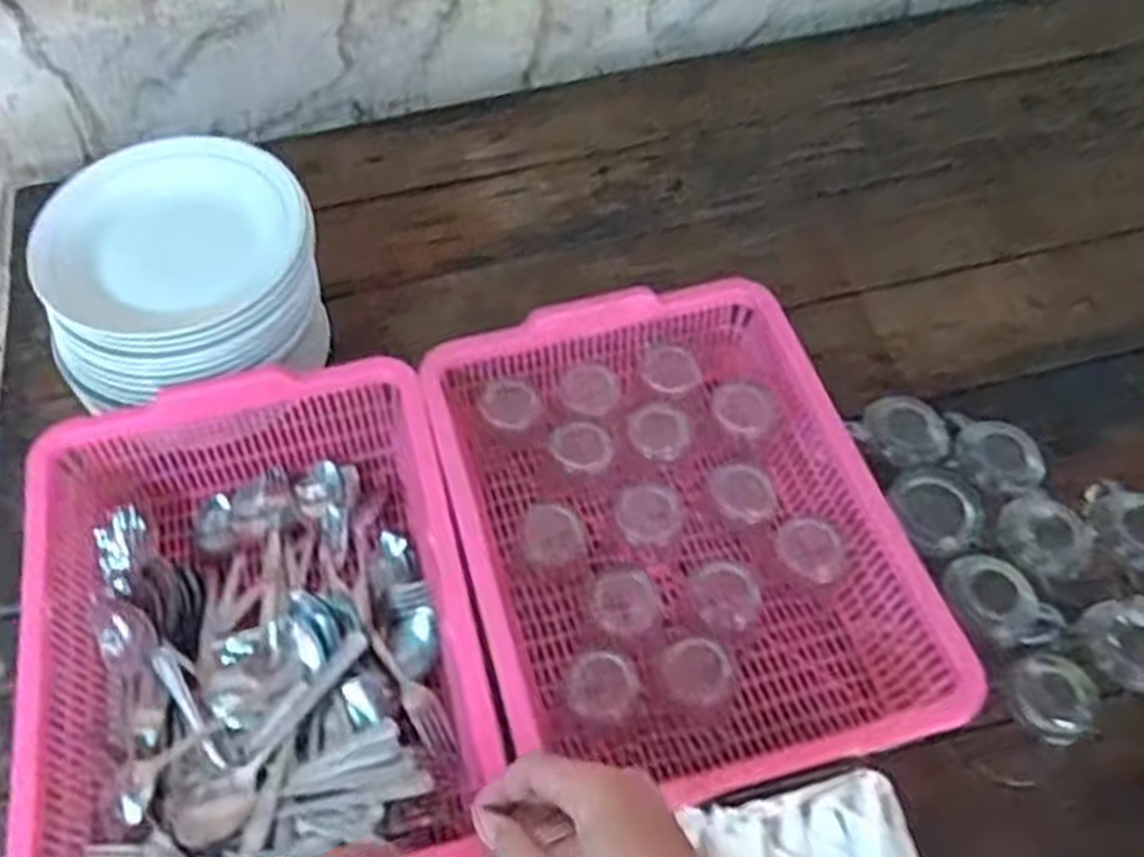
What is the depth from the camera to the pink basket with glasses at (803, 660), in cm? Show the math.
Opposite edges: (625, 289), (765, 783)
Physical span across the view ≈ 40.1 cm
Apparent span = sqrt((765 - 625)^2 + (783 - 289)^2) = 513 px
Focal length ≈ 1000 px
Distance = focal length * physical span / apparent span = 1000 * 40.1 / 513 = 78.2 cm
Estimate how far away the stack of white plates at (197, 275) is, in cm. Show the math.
Opposite edges: (28, 281), (315, 222)
Physical span across the view ≈ 25.6 cm
Apparent span = sqrt((315 - 28)^2 + (281 - 222)^2) = 293 px
Distance = focal length * physical span / apparent span = 1000 * 25.6 / 293 = 87.4 cm
